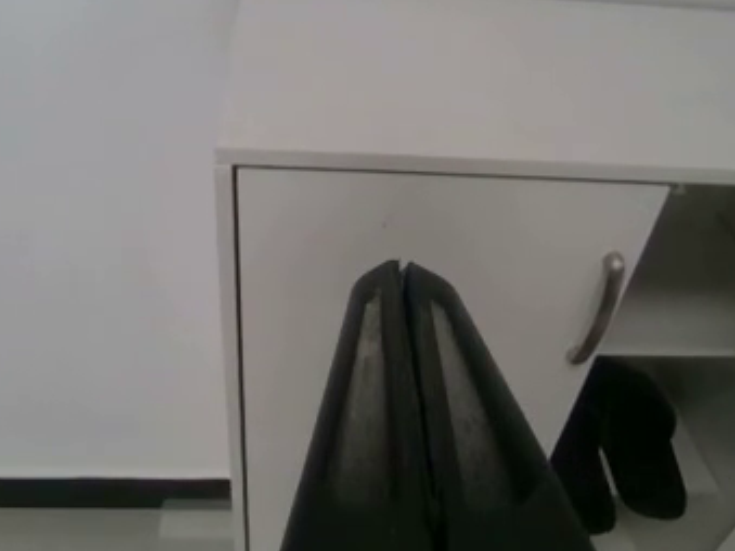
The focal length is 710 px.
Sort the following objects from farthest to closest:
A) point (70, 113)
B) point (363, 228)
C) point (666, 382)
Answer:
point (666, 382) > point (70, 113) > point (363, 228)

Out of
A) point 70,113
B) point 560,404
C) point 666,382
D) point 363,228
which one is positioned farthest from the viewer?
point 666,382

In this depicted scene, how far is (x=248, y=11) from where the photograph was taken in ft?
1.641

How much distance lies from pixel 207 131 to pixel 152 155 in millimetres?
57

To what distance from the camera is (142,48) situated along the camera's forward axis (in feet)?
1.934

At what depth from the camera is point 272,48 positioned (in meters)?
0.447

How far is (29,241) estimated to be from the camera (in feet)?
2.269

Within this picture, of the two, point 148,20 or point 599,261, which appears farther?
point 148,20

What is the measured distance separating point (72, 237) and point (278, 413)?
353 millimetres

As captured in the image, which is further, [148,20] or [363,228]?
[148,20]

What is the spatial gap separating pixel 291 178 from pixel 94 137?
35.5 centimetres

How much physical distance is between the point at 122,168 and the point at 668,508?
61.6 cm

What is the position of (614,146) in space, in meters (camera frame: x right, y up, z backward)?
(0.132, 0.069, -0.390)

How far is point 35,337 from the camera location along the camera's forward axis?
768 millimetres

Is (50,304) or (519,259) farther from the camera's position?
(50,304)

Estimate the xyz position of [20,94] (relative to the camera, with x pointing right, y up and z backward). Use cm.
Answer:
(-29.6, 15.4, -60.4)

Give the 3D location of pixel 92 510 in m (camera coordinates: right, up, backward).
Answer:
(-0.383, -0.326, -0.957)

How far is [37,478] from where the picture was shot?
0.913 metres

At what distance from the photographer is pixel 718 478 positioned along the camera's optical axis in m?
0.719

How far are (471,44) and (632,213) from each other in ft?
0.551

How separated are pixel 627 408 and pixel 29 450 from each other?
2.379 feet

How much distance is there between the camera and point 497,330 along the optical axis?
17.29 inches

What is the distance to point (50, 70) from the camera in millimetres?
594
